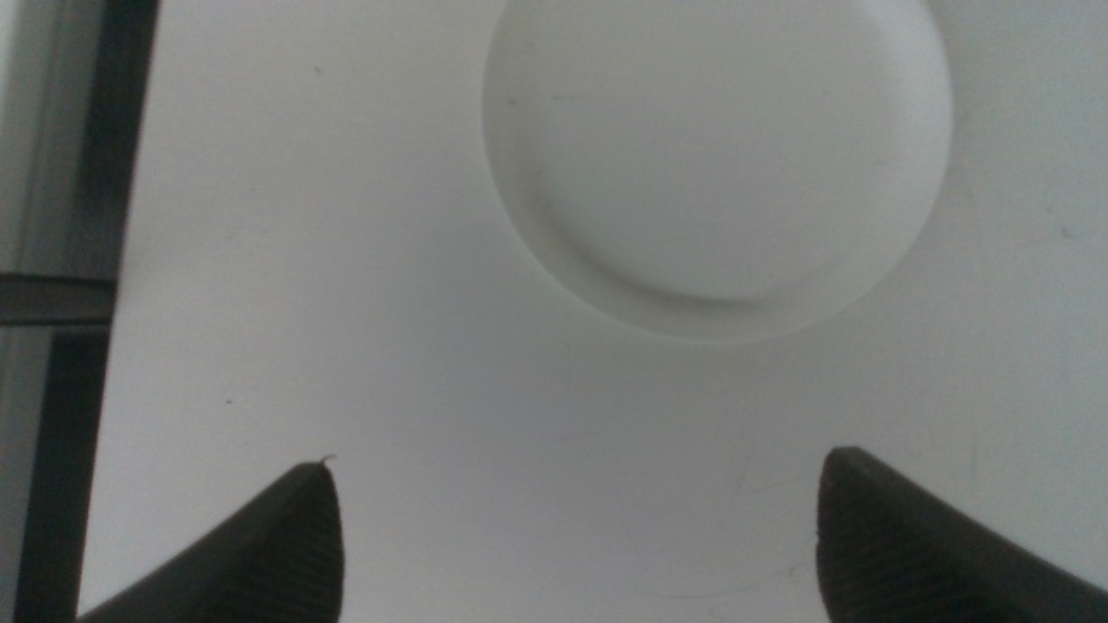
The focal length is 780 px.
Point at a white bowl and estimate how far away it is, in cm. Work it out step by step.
Location: (719, 160)
Opposite edges: (492, 172), (944, 172)
Apparent size = 944 - 492 = 452 px
Real size: about 18.0 cm
Depth = focal length * real size / apparent size = 780 * 18.0 / 452 = 31.1 cm
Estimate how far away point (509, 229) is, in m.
0.306
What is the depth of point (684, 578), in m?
0.308
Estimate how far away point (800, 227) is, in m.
0.314
